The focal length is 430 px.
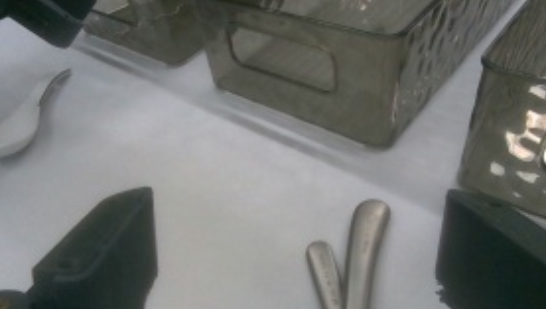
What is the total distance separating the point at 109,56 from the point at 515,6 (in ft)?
1.17

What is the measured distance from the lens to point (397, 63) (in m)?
0.23

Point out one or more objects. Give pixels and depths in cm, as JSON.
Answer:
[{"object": "white ceramic spoon", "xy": [16, 128], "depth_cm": 32.4}]

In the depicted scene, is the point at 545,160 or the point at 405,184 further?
the point at 405,184

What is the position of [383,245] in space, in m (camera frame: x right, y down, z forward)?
(0.056, 0.046, 0.217)

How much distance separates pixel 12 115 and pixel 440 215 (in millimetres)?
325

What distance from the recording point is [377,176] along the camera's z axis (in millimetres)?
252

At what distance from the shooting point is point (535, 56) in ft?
0.98

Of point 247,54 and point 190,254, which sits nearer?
point 190,254

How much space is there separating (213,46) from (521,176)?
0.680 ft

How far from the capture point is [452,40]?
0.925ft

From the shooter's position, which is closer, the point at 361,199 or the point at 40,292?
the point at 40,292

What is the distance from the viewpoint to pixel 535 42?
0.911 ft

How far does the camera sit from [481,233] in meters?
0.09

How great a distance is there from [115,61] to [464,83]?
29.1 centimetres

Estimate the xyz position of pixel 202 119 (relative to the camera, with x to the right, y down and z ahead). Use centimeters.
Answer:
(-5.2, -2.5, 31.2)

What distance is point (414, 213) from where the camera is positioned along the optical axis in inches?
9.01

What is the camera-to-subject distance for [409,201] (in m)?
0.23
